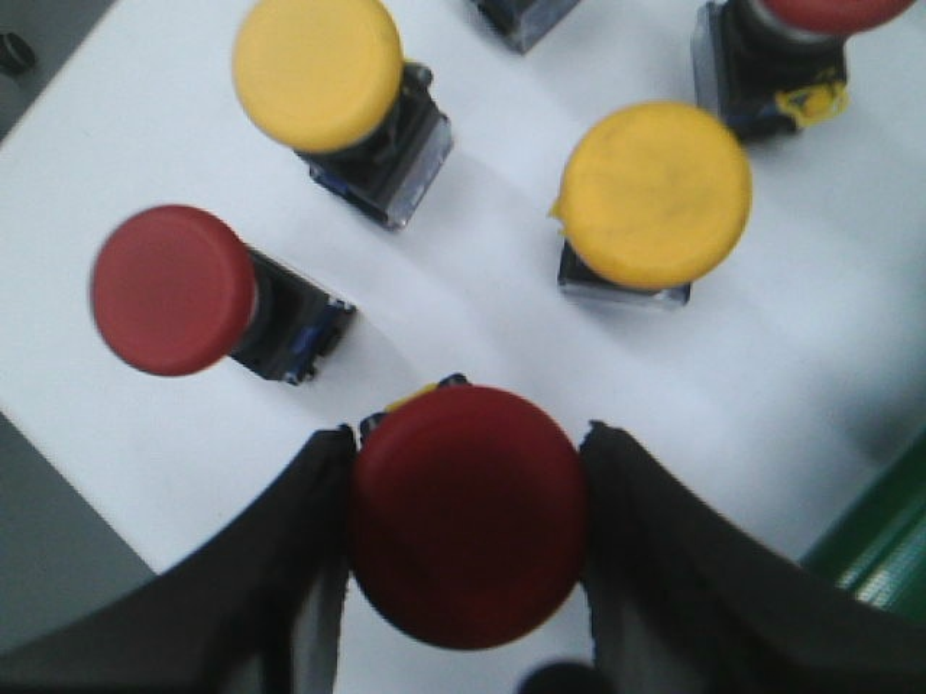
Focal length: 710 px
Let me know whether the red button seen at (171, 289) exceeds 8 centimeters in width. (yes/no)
No.
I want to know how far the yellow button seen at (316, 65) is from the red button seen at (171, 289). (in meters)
Roughly 0.058 meters.
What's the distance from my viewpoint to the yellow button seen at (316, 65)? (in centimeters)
Roughly 15.5 centimeters.
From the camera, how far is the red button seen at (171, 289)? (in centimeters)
Roughly 15.6 centimeters.
